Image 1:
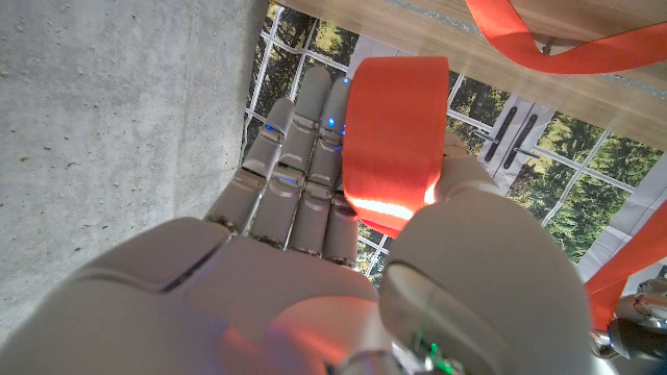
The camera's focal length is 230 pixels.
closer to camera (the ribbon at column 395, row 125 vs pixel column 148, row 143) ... ribbon at column 395, row 125
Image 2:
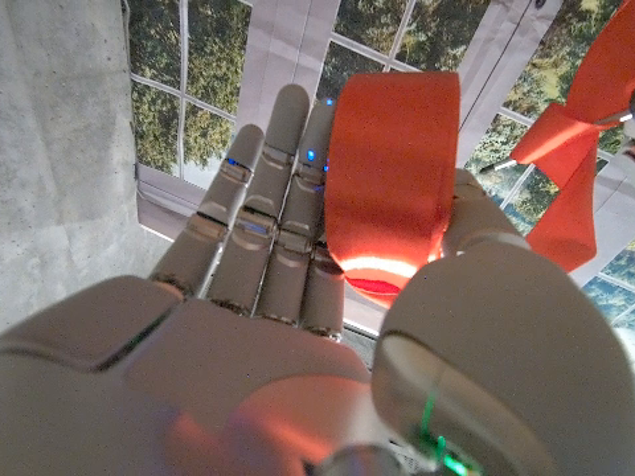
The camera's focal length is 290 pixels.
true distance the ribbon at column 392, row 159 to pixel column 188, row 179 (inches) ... 30.3
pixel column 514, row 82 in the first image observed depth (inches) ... 17.9
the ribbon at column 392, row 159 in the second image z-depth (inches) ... 3.7
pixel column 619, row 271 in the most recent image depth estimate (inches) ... 25.4
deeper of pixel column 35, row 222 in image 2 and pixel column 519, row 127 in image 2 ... pixel column 35, row 222 in image 2
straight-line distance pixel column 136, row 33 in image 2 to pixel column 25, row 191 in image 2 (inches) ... 14.6
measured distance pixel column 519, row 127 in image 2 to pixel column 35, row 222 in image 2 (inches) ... 39.7
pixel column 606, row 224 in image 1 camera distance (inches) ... 21.7
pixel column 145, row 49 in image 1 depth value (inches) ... 18.0
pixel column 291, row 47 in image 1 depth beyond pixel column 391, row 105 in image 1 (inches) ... 21.3
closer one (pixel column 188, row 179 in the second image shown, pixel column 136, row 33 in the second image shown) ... pixel column 136, row 33 in the second image shown
